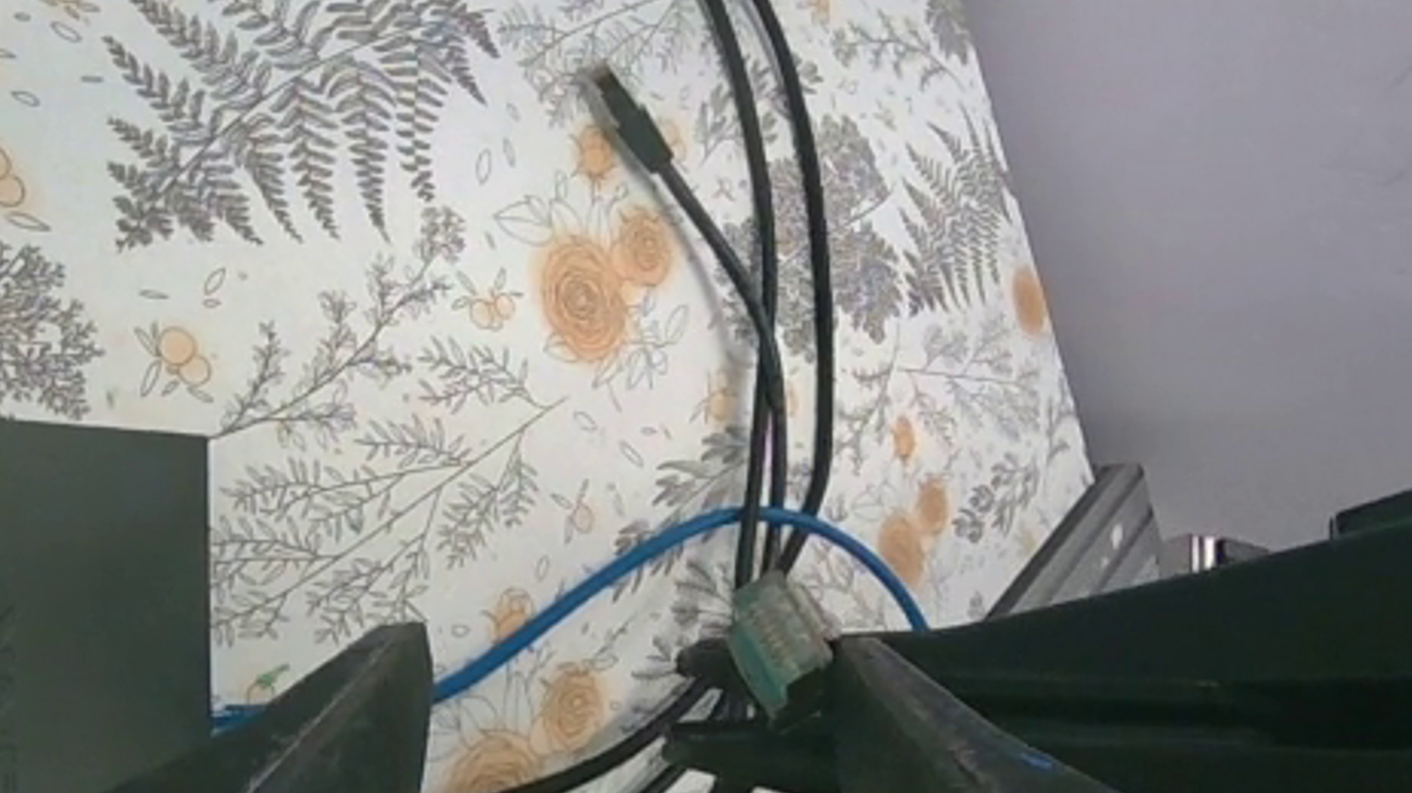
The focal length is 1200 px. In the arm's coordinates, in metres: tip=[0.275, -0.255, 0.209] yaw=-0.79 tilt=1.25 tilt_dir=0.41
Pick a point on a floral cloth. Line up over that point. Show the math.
Floral cloth: at (129, 99)
Spot straight below the gripper: (71, 700)
Error right in the image ≈ 0.006 m
Error up in the image ≈ 0.153 m
Image right, in the arm's axes = (cos(yaw), sin(yaw)) = (cos(-0.79), sin(-0.79)) = (0.704, -0.710)
Image up, in the arm's axes = (-sin(yaw), cos(yaw)) = (0.710, 0.704)
Move = error right · image right + error up · image up = 0.006 · (0.704, -0.710) + 0.153 · (0.710, 0.704) = (0.113, 0.103) m
New position = tip + move = (0.275, -0.255) + (0.113, 0.103) = (0.388, -0.152) m
Distance to move = √(0.113² + 0.103²) = 0.153 m
Lined up before the move (within 0.02 m)? 0.153 ≥ 0.02, so no
